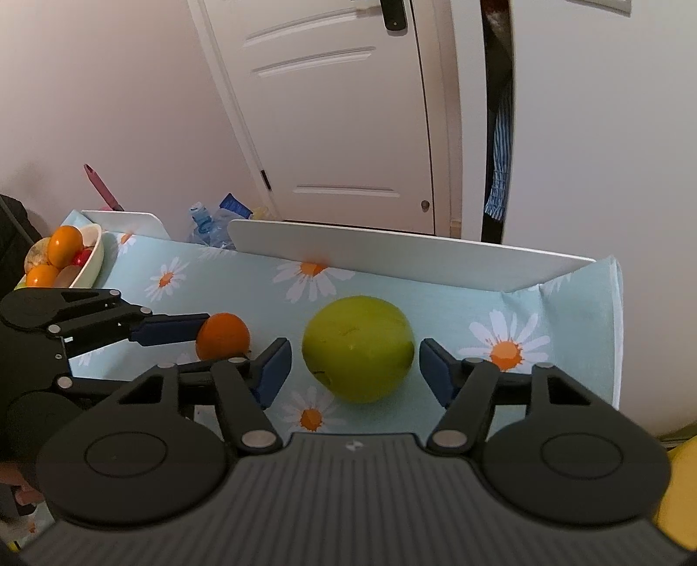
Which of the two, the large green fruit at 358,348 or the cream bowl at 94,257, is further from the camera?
The cream bowl is deeper.
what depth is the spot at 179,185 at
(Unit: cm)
The depth is 108.4 centimeters.
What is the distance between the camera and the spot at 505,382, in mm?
Roughly 84 millimeters.
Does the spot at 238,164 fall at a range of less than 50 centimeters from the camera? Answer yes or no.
no
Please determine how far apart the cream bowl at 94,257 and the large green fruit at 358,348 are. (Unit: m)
0.342 meters or so.
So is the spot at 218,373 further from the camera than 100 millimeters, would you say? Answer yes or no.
no
